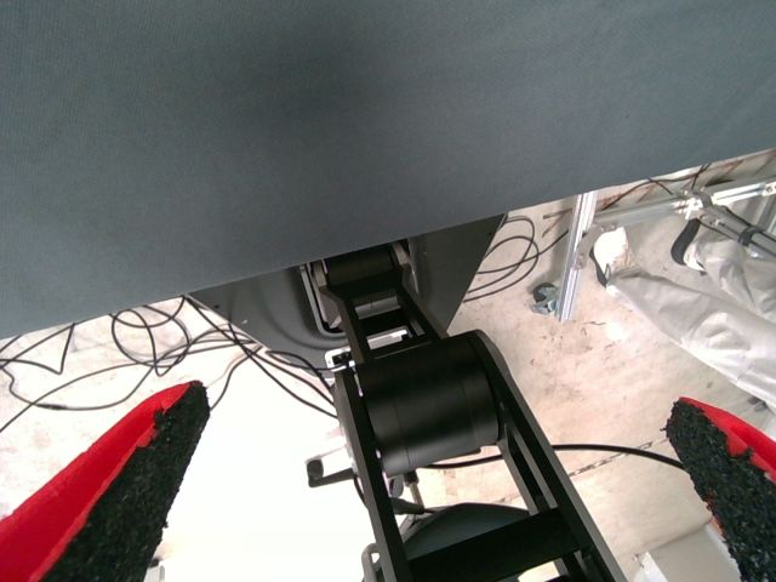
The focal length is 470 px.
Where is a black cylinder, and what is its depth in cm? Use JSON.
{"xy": [427, 393], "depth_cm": 45.2}
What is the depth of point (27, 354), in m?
1.032
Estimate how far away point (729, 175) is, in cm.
125.3
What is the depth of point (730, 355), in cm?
107.7
